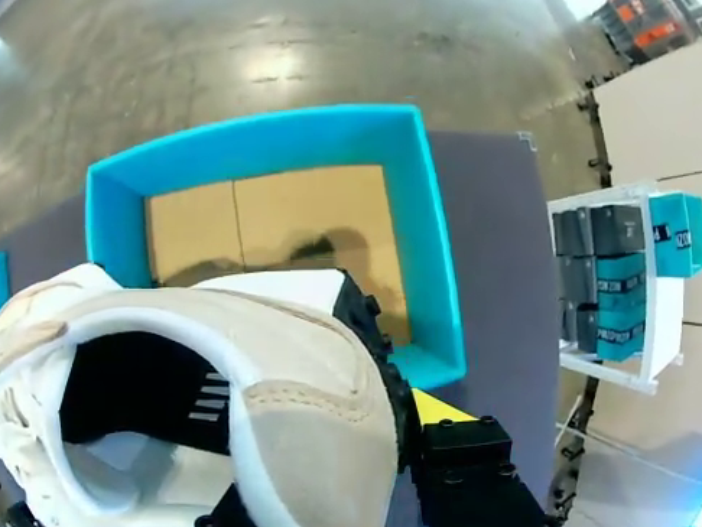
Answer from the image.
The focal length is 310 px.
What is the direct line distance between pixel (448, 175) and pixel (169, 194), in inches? approx. 16.5 in
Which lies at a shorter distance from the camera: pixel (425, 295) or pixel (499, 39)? pixel (425, 295)
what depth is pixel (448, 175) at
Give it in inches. approx. 17.7 in
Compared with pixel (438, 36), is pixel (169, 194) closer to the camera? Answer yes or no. yes
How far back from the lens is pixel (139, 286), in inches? approx. 12.8 in
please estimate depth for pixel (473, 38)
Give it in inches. approx. 54.6 in
